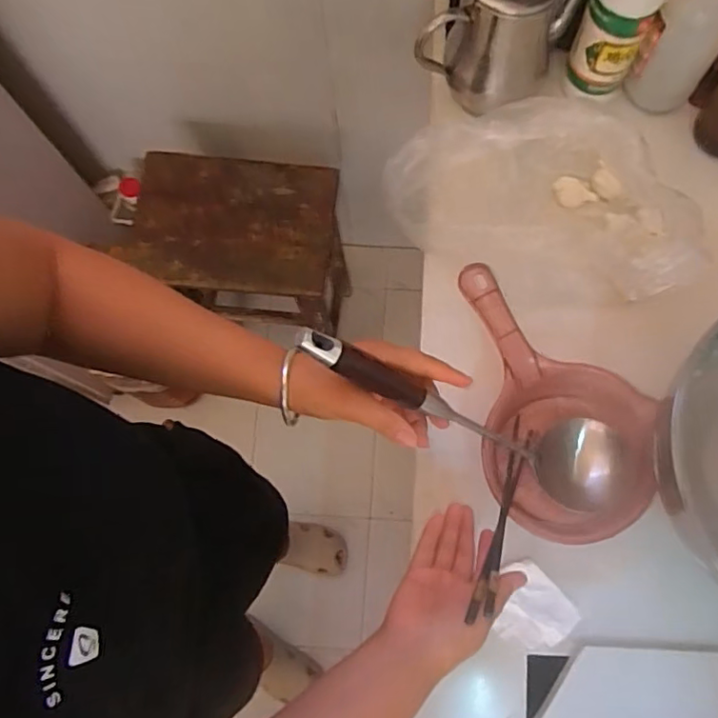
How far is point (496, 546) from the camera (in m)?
0.50
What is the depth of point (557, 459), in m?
0.45
